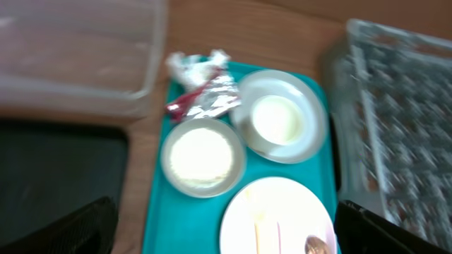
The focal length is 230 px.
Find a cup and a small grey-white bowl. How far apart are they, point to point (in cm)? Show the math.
Cup: at (277, 123), depth ≈ 33.7 cm
Small grey-white bowl: at (200, 191), depth ≈ 35.0 cm
Difference in the image plane ≈ 15.5 cm
Depth difference = 35.0 - 33.7 = 1.3 cm
Distance = √(difference in the image plane² + depth difference²) = √(15.5² + 1.3²) = 15.6 cm
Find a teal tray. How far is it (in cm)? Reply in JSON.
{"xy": [184, 216], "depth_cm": 34.5}
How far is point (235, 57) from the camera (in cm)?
47.6
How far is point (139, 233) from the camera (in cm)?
32.5
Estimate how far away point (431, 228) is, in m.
0.414
